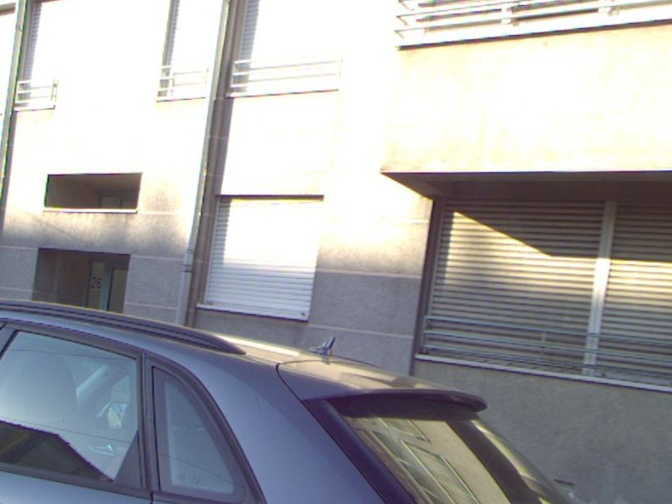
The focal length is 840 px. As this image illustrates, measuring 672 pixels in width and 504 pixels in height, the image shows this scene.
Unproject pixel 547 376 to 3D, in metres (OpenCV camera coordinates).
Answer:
(1.91, 1.10, 7.66)

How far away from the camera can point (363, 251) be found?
29.0 feet

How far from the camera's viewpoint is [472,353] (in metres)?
8.08

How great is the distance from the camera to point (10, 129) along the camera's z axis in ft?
40.7

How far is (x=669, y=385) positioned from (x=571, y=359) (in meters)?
0.85

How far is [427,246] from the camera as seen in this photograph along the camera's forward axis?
8480 mm

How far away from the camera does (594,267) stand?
773 cm

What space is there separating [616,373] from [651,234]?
120 centimetres

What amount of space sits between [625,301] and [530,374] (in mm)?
1031

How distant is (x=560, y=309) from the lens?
25.6 feet

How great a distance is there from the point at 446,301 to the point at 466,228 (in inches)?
28.0

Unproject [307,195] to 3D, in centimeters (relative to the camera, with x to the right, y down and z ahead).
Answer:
(-32, -57, 945)

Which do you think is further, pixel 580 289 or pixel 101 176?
pixel 101 176

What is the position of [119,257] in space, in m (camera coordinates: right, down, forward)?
(-2.86, 0.09, 11.05)

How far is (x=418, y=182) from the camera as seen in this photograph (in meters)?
7.97

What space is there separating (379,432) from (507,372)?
627cm

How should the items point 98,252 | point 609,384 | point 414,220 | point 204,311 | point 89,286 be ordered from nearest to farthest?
1. point 609,384
2. point 414,220
3. point 204,311
4. point 98,252
5. point 89,286

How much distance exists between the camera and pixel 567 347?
7.67 meters

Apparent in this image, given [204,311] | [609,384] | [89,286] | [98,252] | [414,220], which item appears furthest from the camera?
[89,286]

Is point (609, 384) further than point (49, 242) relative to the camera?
No

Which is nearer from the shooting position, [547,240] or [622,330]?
[622,330]

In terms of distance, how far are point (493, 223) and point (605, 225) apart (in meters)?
1.06

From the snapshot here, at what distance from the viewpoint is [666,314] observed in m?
7.31
